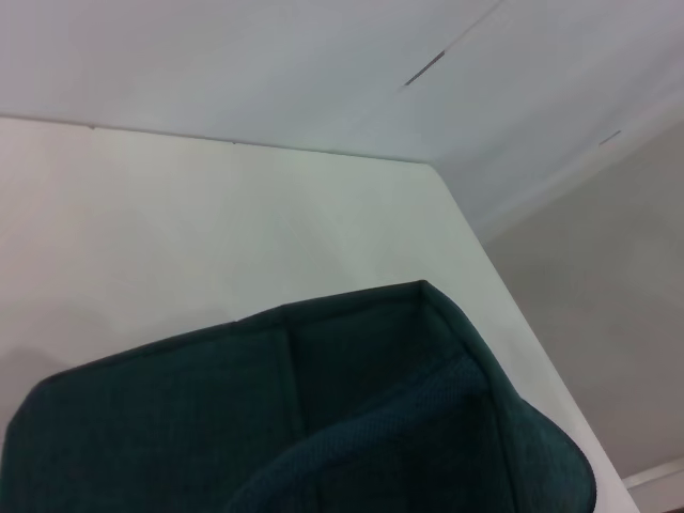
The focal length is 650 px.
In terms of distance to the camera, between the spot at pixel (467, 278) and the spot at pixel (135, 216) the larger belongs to the spot at pixel (467, 278).
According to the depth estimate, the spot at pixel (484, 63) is sixty centimetres from the camera.
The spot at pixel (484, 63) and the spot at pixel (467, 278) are twenty-four centimetres apart.
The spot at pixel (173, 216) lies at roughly forty-three centimetres from the camera.
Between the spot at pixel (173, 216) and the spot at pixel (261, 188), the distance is ten centimetres.
